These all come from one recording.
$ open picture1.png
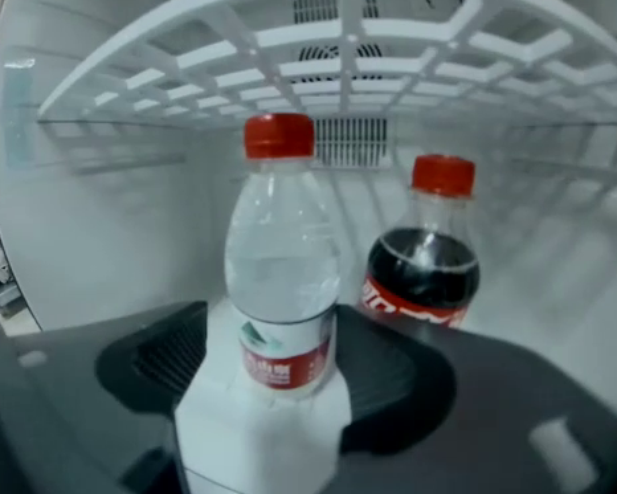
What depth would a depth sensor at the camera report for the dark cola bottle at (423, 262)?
3.6 inches
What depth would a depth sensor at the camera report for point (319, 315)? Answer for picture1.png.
3.8 inches
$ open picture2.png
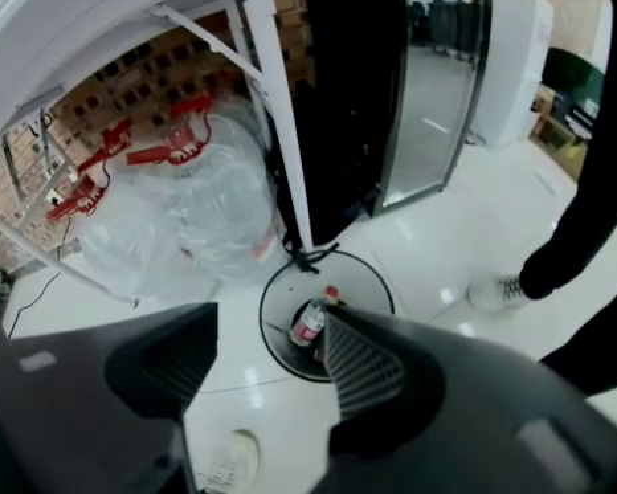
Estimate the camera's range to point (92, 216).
10.0 inches
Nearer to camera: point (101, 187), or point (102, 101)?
point (101, 187)
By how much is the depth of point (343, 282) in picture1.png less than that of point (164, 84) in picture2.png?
6.9 inches
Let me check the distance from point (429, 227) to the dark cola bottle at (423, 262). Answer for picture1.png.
0.7 inches
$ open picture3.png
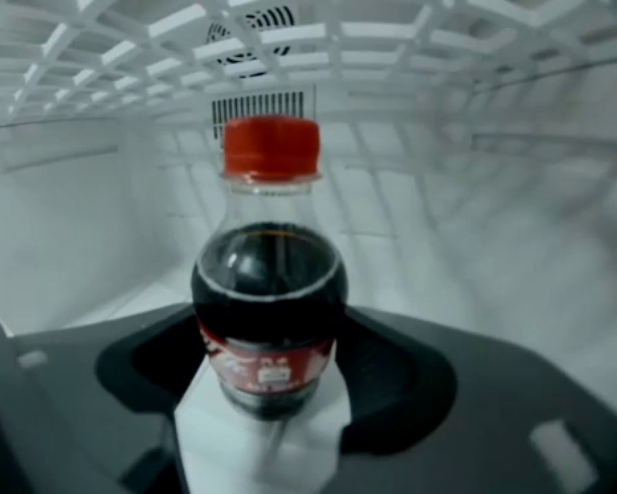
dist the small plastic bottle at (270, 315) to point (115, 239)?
9.4 inches
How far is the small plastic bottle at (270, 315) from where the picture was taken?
2.4 inches
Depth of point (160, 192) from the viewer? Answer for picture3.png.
7.4 inches
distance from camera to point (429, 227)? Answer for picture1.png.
3.6 inches
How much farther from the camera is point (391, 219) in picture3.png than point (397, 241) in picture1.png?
2.6 inches
